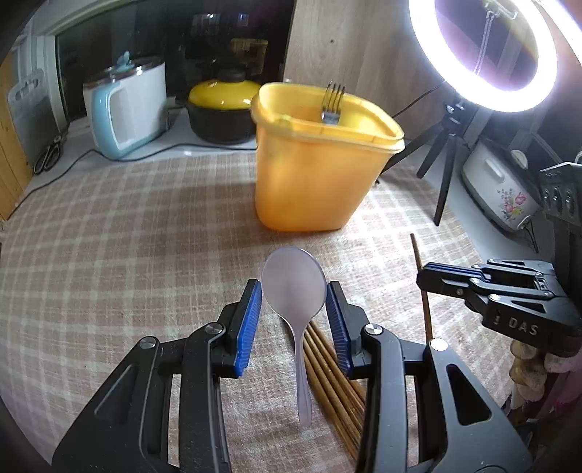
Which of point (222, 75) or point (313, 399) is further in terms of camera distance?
point (222, 75)

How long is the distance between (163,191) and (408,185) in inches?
16.58

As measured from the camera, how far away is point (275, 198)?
21.6 centimetres

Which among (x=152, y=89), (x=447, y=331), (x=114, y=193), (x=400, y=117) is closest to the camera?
(x=447, y=331)

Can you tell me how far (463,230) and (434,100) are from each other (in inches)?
16.16

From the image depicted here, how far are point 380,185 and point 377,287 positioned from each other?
0.658 feet

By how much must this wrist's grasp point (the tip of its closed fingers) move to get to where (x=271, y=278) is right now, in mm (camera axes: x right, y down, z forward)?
(-12, -7, -1)

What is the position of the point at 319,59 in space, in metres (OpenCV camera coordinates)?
(0.055, -0.348, 0.359)

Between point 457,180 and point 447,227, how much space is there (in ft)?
0.867

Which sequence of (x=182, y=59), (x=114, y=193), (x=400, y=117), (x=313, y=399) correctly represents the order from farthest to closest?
(x=400, y=117) → (x=182, y=59) → (x=114, y=193) → (x=313, y=399)

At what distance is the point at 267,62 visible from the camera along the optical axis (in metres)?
0.429

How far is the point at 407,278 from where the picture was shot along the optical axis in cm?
25.4

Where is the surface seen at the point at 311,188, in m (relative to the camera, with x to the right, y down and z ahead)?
(0.018, -0.038, 0.204)

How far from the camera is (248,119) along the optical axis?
0.318m

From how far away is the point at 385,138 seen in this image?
0.540ft

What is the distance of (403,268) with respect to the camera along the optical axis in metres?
0.262

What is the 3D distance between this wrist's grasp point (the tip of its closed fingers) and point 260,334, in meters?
0.086

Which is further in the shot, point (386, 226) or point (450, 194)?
point (450, 194)

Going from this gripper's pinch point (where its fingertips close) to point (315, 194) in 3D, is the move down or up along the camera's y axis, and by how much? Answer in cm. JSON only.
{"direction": "up", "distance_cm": 6.9}

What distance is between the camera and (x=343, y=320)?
0.277 ft

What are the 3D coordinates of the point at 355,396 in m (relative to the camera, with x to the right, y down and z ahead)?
(0.058, 0.151, 0.157)

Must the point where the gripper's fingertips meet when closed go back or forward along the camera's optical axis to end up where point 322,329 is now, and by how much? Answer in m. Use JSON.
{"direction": "forward", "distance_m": 0.069}

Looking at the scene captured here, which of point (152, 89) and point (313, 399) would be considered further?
point (152, 89)

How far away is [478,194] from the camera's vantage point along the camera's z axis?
40.8 centimetres

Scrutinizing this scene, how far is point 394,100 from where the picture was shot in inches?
18.21

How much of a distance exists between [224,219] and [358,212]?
0.182 metres

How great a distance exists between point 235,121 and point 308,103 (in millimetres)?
136
